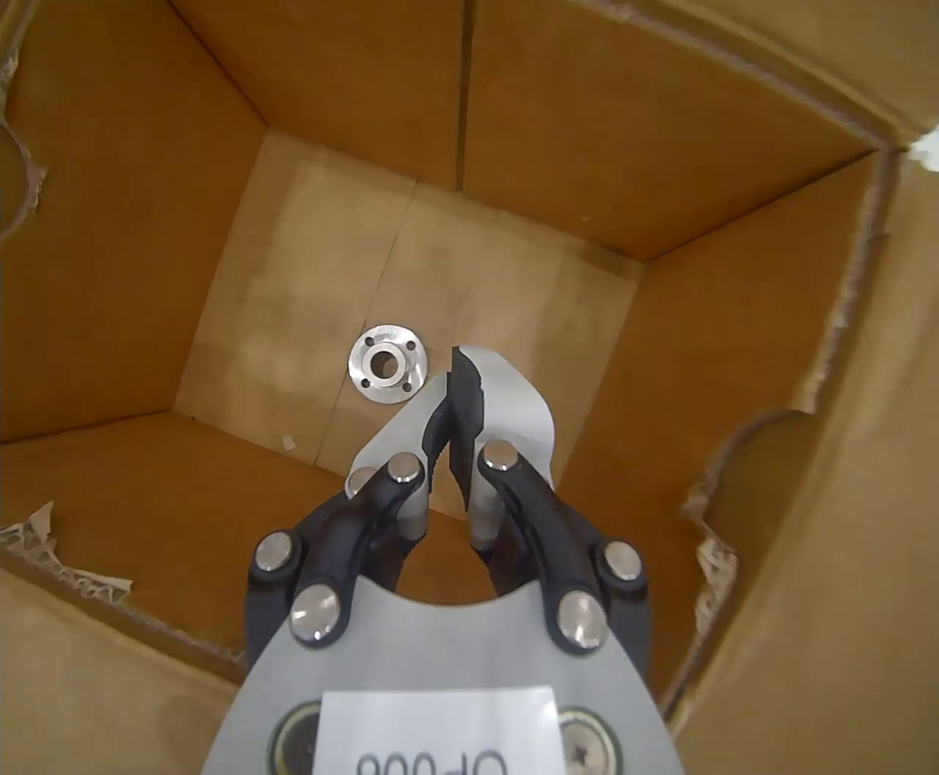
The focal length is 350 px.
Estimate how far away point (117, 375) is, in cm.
19.7
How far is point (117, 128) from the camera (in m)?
0.146
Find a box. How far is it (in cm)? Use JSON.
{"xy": [587, 145], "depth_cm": 15.2}
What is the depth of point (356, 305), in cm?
25.0
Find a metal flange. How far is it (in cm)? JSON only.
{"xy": [386, 362], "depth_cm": 24.6}
